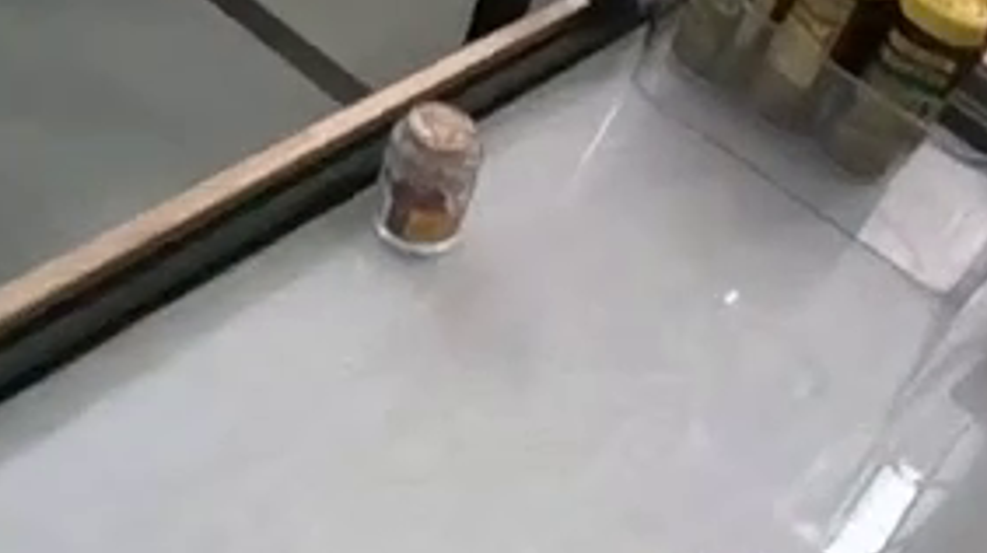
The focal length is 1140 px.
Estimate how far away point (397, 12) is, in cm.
203.8
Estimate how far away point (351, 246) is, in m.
0.50
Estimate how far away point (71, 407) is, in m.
0.41
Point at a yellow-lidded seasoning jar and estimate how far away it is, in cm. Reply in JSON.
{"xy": [834, 26], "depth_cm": 60.2}
